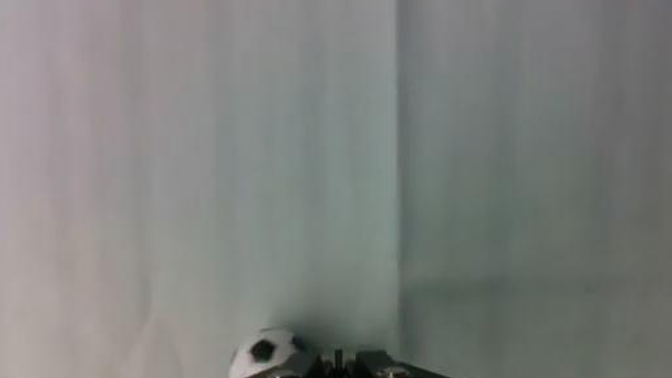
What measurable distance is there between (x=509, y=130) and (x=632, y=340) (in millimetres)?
101

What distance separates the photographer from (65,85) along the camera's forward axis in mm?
266

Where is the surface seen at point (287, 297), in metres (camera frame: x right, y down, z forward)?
(-0.022, 0.049, 0.263)

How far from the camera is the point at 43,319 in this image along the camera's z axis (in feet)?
0.935

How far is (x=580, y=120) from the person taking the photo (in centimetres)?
23.3

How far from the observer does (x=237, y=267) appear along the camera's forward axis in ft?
0.870

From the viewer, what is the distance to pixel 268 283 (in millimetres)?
264

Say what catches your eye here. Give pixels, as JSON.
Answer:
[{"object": "ball", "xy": [262, 351]}]

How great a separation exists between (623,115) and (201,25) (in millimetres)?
176

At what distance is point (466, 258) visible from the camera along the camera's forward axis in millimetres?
248

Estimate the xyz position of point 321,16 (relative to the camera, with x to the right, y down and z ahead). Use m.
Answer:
(-0.006, -0.071, 0.244)

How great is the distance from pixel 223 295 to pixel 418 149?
11.0 centimetres

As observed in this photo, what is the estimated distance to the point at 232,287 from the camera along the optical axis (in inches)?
10.51

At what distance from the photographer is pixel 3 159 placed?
27.6cm

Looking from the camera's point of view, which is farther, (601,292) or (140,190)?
(140,190)

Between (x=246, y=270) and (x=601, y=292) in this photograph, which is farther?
(x=246, y=270)

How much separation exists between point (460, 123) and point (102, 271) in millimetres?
176
